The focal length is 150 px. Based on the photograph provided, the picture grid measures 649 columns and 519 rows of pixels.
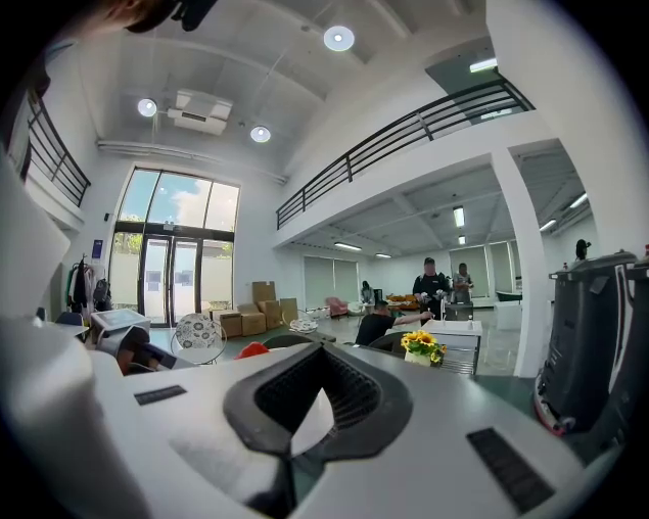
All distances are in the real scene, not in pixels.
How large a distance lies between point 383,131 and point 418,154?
3.115ft

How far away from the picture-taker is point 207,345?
3.599ft

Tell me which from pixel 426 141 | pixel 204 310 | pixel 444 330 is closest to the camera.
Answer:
pixel 444 330

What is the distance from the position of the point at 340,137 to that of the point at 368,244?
3219 mm

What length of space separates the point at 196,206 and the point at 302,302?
13.862 feet

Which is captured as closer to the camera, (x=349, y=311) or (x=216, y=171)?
(x=216, y=171)

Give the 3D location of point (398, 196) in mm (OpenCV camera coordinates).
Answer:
(1142, -990, 2188)

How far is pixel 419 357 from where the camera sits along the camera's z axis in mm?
520

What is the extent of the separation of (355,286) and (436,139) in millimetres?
5941

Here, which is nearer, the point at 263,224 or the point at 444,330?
the point at 444,330

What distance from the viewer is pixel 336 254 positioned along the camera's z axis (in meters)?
6.162

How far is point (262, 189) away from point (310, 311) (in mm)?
4258

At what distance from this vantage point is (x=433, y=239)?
4.180 metres

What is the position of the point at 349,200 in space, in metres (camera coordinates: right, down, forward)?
(0.382, -0.922, 2.323)

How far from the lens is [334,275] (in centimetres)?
601.6

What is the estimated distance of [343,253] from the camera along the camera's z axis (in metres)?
6.477

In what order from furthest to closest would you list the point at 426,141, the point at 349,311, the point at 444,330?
the point at 349,311 > the point at 426,141 > the point at 444,330

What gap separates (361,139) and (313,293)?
4583mm

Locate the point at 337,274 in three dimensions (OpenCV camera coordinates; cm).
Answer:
(53.4, 59.8, 612.8)

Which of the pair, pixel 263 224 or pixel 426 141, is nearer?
pixel 426 141

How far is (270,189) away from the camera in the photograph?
461.6 cm

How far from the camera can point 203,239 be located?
11.342 ft

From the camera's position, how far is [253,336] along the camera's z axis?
2780 mm
